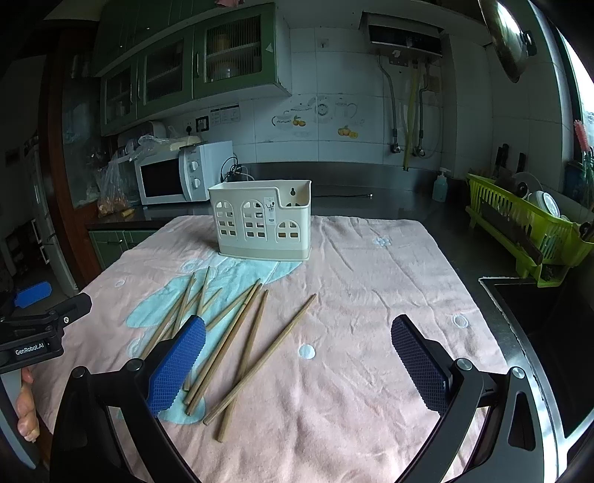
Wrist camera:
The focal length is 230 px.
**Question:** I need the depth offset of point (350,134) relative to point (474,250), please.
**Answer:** approximately 52.5 cm

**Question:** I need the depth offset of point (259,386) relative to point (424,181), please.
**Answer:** approximately -80.3 cm

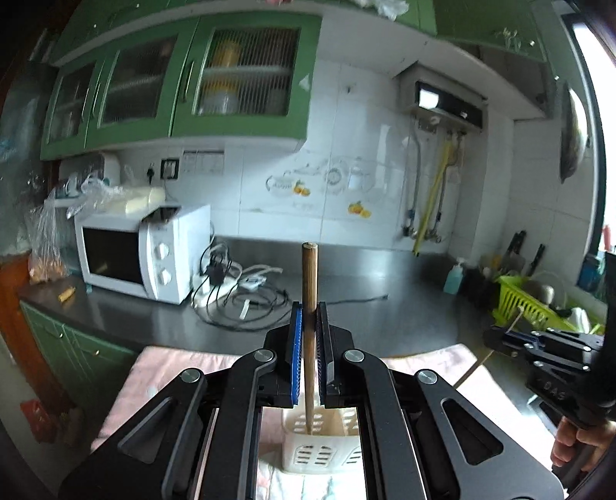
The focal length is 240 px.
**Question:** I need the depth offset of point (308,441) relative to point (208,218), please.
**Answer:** approximately -61.4 cm

